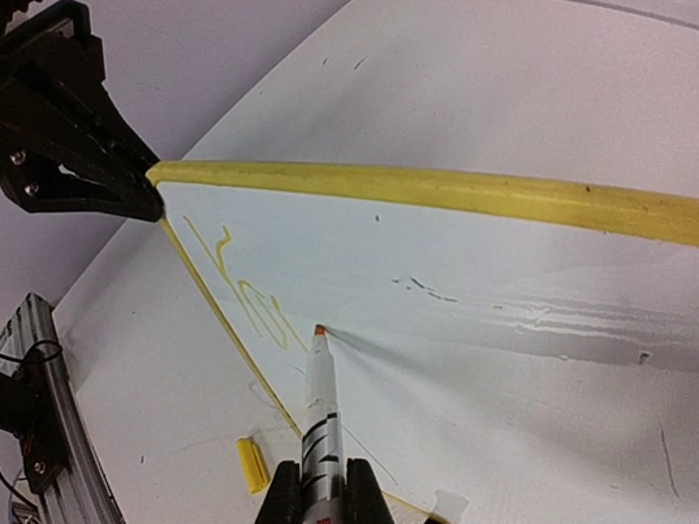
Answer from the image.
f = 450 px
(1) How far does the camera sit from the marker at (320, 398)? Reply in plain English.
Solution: Along the camera's viewing axis, the marker at (320, 398) is 11.1 cm out.
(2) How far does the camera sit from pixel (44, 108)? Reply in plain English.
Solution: Along the camera's viewing axis, pixel (44, 108) is 13.0 cm out.
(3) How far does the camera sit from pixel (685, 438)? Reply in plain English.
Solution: Along the camera's viewing axis, pixel (685, 438) is 7.8 cm out.
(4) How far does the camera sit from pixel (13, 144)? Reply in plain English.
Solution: Along the camera's viewing axis, pixel (13, 144) is 13.1 cm out.
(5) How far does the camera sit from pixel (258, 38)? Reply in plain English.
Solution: Along the camera's viewing axis, pixel (258, 38) is 59.0 cm out.
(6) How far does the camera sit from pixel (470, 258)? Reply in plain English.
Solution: Along the camera's viewing axis, pixel (470, 258) is 8.3 cm out.
